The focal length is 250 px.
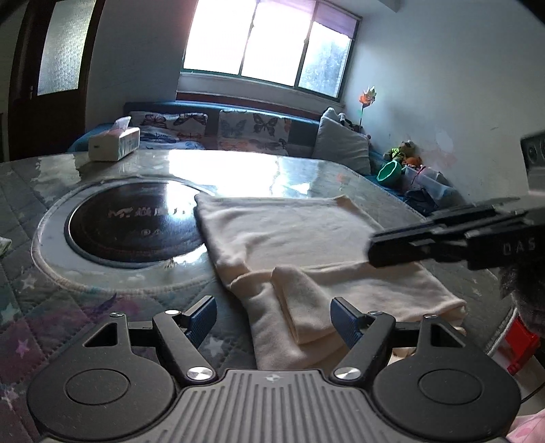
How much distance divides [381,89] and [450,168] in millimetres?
1251

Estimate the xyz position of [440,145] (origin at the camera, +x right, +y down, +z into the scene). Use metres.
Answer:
(1.491, -0.853, 1.802)

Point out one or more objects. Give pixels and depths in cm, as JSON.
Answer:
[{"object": "round black hotplate", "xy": [136, 222], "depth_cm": 28.7}, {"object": "tissue box", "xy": [114, 143], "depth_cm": 42.3}, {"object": "cream garment", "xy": [307, 235], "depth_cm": 33.1}]

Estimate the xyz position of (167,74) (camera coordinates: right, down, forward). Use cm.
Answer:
(-84.9, -131.0, 154.7)

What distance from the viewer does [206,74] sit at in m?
2.141

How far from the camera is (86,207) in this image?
0.942 ft

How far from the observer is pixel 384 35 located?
2043 mm

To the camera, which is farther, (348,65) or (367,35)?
(348,65)

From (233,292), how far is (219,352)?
5.9 centimetres

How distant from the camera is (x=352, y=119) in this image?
9.081ft

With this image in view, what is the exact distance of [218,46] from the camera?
6.903ft

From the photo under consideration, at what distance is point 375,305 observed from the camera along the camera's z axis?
0.729ft

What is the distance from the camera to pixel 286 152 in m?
2.018

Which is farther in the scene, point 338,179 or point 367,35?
point 367,35

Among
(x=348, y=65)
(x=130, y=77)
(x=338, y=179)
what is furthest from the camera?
(x=348, y=65)

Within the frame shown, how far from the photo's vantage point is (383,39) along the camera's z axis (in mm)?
2075

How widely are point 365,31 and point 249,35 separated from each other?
1518 millimetres

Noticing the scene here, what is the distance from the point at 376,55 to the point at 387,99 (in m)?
0.663
